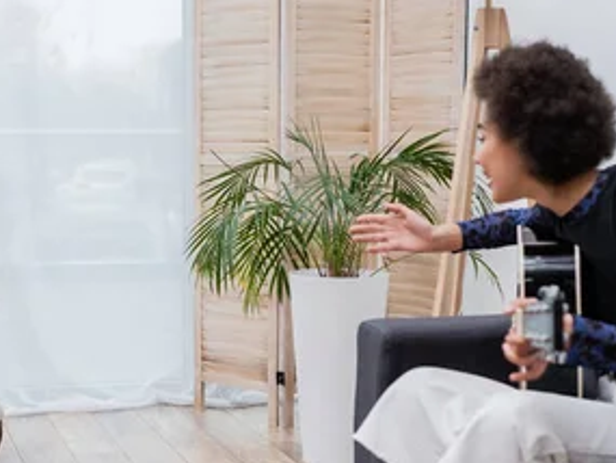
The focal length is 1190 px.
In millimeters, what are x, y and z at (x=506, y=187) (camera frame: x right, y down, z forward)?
(347, -77, 2148)

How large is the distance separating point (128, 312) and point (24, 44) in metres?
1.04

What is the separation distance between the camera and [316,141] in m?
4.06

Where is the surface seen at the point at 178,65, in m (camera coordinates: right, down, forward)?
(-0.47, -0.60, 4.36)

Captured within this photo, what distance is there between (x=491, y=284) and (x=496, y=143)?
2150 millimetres

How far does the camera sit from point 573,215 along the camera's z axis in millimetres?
2151

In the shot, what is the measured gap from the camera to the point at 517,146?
2.09m

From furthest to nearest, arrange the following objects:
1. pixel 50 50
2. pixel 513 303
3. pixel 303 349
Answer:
pixel 50 50 → pixel 303 349 → pixel 513 303

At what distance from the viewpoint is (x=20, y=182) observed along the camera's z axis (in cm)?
417

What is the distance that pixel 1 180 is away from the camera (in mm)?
4139

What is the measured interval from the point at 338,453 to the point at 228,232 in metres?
0.74

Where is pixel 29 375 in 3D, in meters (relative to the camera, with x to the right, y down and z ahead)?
(-1.01, 0.52, 4.23)

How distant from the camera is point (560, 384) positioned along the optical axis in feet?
8.53

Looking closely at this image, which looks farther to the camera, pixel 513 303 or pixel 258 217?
pixel 258 217

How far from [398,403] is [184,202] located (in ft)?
7.70

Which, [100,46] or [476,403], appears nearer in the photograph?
[476,403]

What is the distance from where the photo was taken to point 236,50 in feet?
13.4

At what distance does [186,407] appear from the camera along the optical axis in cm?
435

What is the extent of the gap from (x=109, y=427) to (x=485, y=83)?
231cm

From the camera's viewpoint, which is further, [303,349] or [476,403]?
[303,349]

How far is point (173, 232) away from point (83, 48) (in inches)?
29.4

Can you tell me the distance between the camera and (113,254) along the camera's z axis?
433cm

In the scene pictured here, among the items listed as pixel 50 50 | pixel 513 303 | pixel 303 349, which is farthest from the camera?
pixel 50 50
